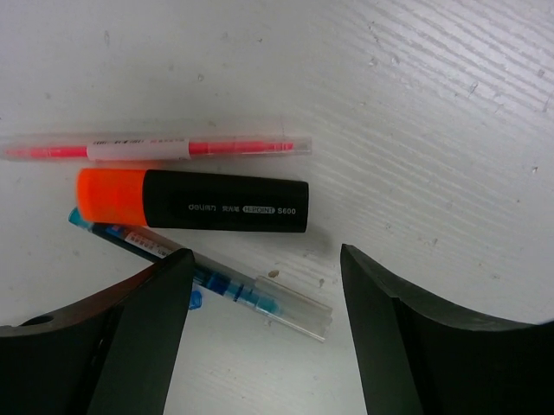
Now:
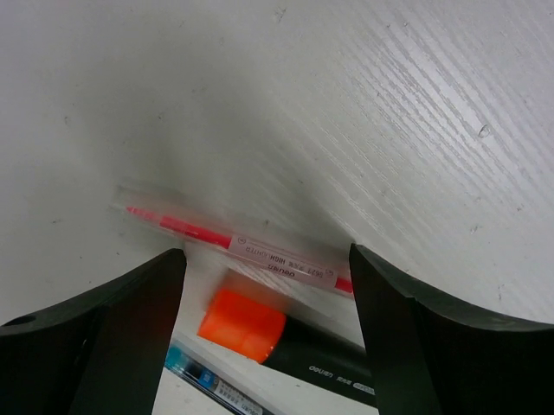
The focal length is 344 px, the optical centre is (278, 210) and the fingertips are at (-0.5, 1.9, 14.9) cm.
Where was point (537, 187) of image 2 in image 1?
out of view
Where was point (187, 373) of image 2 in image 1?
[95, 227]
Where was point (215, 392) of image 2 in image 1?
[125, 239]
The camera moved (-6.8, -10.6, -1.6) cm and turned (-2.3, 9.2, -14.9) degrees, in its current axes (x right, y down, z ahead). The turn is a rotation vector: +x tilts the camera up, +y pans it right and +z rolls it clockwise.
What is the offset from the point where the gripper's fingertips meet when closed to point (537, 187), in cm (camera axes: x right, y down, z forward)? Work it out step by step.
In image 1: out of view, so can't triangulate
Depth ~ 13.8 cm
Right of the camera = (x - centre x) * depth / focal length = (537 - 278) * 13.8 / 344 = 10.4 cm
Down from the camera = (y - centre y) * depth / focal length = (187 - 210) * 13.8 / 344 = -0.9 cm
From the fingertips = (right, down, depth) - fingertips = (10.4, -0.9, 13.8) - (-0.5, 1.9, 14.9) = (10.9, -2.8, -1.1) cm
Would the fingertips close on that exact spot? no
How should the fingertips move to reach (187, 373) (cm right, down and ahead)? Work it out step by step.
In image 1: (95, 227)
Lens distortion: small
Without the rotation = (95, 227) rotated by (2.3, -9.2, 14.9) degrees = (21, 154)
Disparity in y = 154 - 373 = -219 px
Pixels from centre = 154 - 210 = -56 px
Depth = (focal length * move down - pixels from centre * move ahead) / disparity = (344 * (-10.6) - (-56) * (-1.6)) / (-219) = (-3646.4 - 89.6) / (-219) = -3736 / (-219) = 17.1 cm
Right of the camera ~ -4.6 cm
Down from the camera ~ 8.3 cm
From the fingertips = (right, down, depth) - fingertips = (-4.6, 8.3, 17.1) - (-0.5, 1.9, 14.9) = (-4.1, 6.4, 2.2) cm
Would the fingertips close on that exact spot? no
